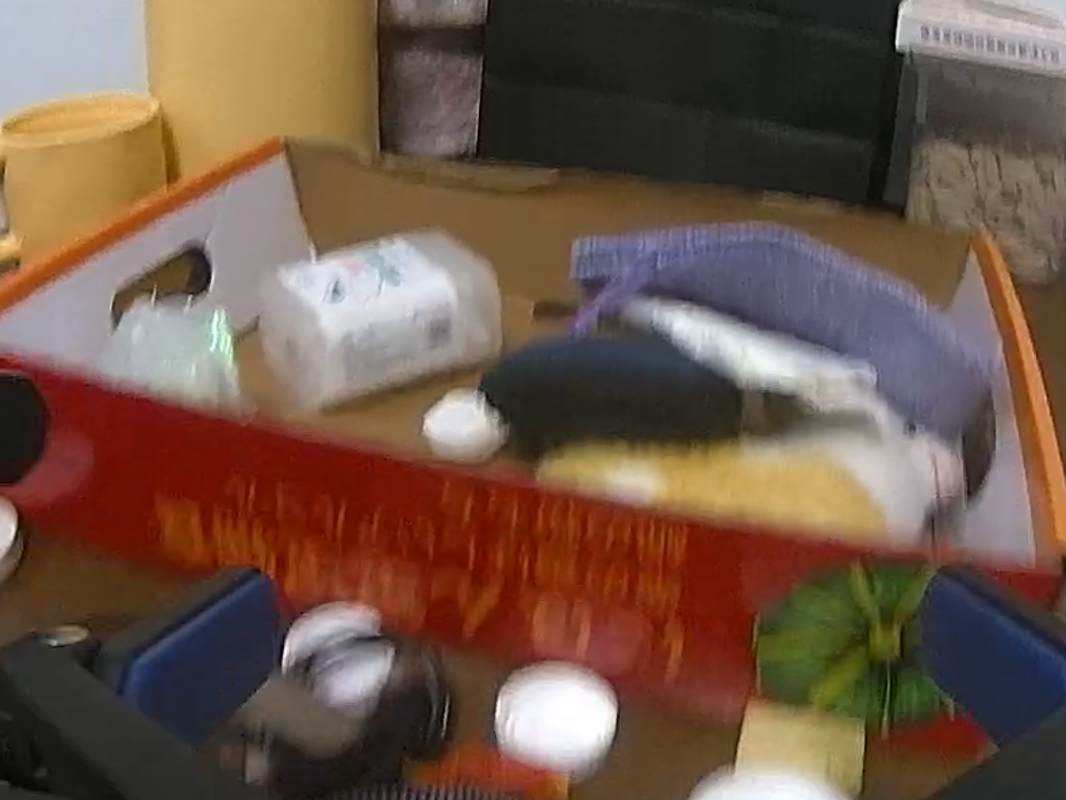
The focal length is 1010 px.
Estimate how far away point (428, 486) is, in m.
0.234
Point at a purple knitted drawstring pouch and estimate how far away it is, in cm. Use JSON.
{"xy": [775, 279], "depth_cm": 29.4}
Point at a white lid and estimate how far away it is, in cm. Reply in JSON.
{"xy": [556, 719], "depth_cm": 23.6}
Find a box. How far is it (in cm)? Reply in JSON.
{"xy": [489, 559], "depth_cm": 24.0}
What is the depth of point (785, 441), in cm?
27.3
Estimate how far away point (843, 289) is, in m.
0.288
